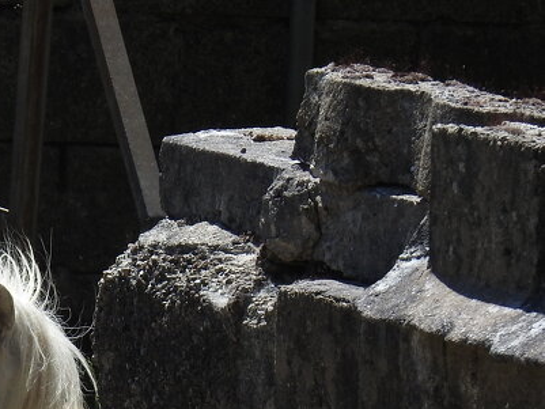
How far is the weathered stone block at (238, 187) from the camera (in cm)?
748.4
